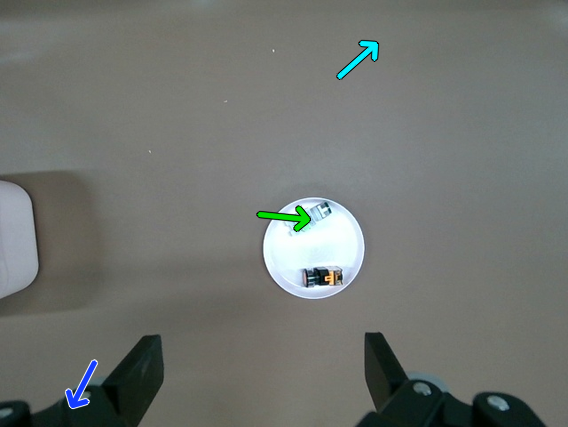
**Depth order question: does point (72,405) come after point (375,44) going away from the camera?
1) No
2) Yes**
1

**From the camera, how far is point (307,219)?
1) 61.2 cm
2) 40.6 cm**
1

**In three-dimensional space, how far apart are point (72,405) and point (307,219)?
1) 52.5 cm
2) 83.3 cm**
1

